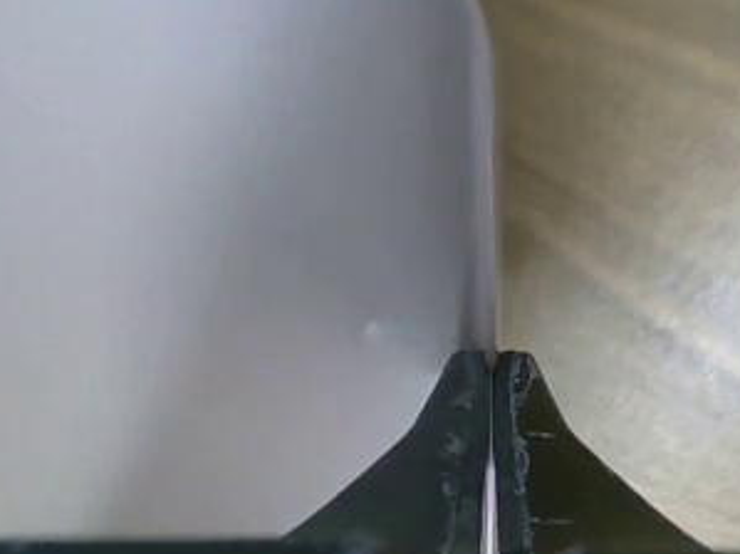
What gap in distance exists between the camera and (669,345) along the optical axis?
0.531 ft

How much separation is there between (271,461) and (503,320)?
0.163 feet

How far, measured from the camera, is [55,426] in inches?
7.16

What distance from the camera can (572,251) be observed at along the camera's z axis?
158 millimetres

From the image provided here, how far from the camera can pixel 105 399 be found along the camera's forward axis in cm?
17.9

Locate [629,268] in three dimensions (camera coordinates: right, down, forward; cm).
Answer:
(4.3, -0.1, 15.7)

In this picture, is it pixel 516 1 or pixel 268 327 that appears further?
pixel 268 327

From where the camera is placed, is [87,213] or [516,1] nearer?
[516,1]

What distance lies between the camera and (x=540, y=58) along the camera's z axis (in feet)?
0.476

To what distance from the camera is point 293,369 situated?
17.2 cm

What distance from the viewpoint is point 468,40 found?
0.145 m

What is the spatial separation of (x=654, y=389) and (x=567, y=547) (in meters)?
0.097

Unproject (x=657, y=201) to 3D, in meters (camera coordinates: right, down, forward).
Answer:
(0.046, -0.012, 0.151)

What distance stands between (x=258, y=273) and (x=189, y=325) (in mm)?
16

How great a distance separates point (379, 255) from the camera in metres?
0.161

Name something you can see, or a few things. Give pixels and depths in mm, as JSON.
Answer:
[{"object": "flat pale-pink rectangular sheet", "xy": [75, 157], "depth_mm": 162}]

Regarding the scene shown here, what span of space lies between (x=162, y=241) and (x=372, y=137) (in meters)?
0.040
